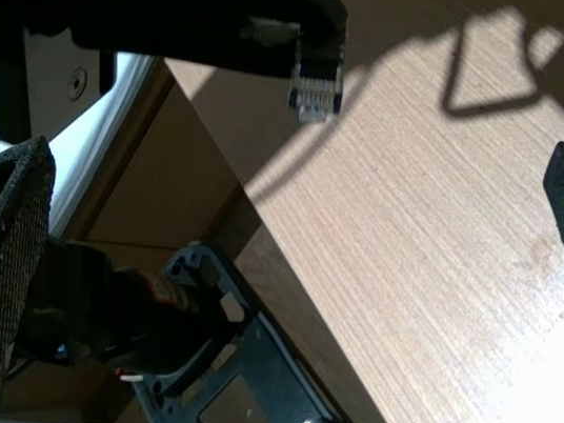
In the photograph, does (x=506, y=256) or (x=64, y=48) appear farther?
(x=506, y=256)

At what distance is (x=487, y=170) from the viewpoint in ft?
1.103

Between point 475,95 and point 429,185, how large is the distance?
5.1 centimetres

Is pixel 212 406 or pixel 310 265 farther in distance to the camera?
pixel 212 406

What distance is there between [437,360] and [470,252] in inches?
2.23

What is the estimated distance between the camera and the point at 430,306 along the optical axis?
0.350 m

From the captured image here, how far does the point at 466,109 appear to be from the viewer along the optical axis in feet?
1.151

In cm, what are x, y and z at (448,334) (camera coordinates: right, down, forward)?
(8.2, 6.0, 34.2)

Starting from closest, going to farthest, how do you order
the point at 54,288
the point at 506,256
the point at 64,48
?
the point at 64,48, the point at 506,256, the point at 54,288

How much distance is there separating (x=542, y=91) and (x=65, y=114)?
8.86 inches

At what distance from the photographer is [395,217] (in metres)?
0.374

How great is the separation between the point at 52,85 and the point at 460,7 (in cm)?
24.9

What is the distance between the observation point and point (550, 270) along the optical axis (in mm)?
307

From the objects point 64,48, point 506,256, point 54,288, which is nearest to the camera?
point 64,48

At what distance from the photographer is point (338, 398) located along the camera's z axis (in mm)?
504

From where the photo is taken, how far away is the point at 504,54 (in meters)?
0.340

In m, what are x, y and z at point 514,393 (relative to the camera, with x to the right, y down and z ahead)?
(0.104, 0.081, 0.314)

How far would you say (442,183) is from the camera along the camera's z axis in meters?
0.355

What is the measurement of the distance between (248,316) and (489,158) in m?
0.278

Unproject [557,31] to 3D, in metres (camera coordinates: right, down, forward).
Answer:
(0.129, -0.085, 0.322)

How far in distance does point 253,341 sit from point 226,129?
0.175 meters

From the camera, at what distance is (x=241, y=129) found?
1.566 feet

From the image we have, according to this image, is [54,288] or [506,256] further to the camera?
[54,288]
